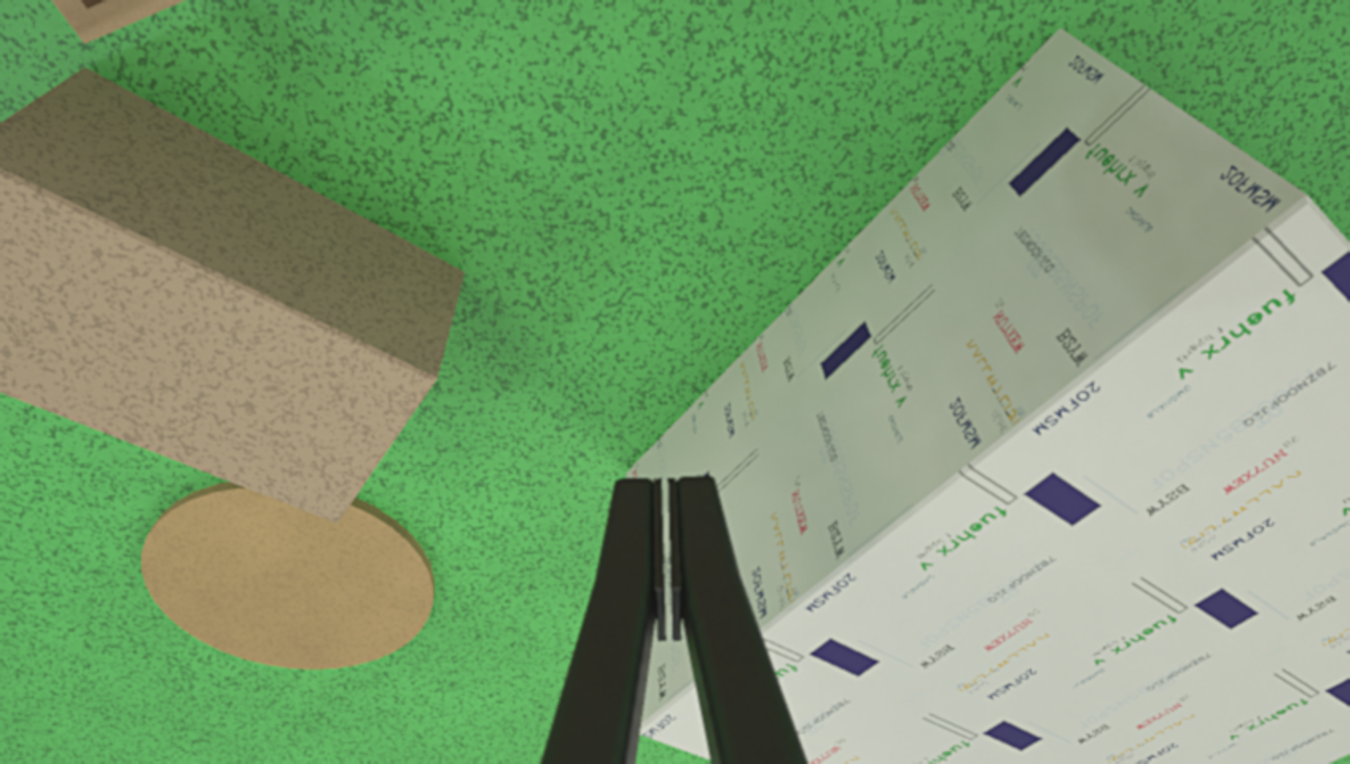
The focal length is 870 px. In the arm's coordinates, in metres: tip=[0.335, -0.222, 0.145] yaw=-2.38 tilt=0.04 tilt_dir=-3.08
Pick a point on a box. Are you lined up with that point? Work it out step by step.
Box: pixel (1048, 456)
Going straight down, the gripper lands at: (640, 164)
Offset right in the image: about 0.073 m
Offset up in the image: about -0.021 m
Image right, in the arm's axes = (cos(yaw), sin(yaw)) = (cos(-2.38), sin(-2.38)) = (-0.724, -0.690)
Image up, in the arm's axes = (-sin(yaw), cos(yaw)) = (0.690, -0.724)
Move = offset right * image right + offset up * image up = 0.073 * (-0.724, -0.690) + (-0.021) * (0.690, -0.724) = (-0.067, -0.035) m
Target = tip + move = (0.335, -0.222) + (-0.067, -0.035) = (0.268, -0.257) m
Distance to move = sqrt((-0.067)^2 + (-0.035)^2) = 0.076 m
Lined up (within 0.02 m)? 0.076 >= 0.02, so no
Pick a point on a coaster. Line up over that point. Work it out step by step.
Coaster: pixel (287, 578)
Going straight down, the gripper lands at: (640, 164)
Offset right in the image: about -0.126 m
Offset up in the image: about -0.144 m
Image right, in the arm's axes = (cos(yaw), sin(yaw)) = (cos(-2.38), sin(-2.38)) = (-0.724, -0.690)
Image up, in the arm's axes = (-sin(yaw), cos(yaw)) = (0.690, -0.724)
Move = offset right * image right + offset up * image up = -0.126 * (-0.724, -0.690) + (-0.144) * (0.690, -0.724) = (-0.008, 0.191) m
Target = tip + move = (0.335, -0.222) + (-0.008, 0.191) = (0.327, -0.031) m
Distance to move = sqrt((-0.008)^2 + 0.191^2) = 0.191 m
Lined up before the move (within 0.02 m)? 0.191 >= 0.02, so no
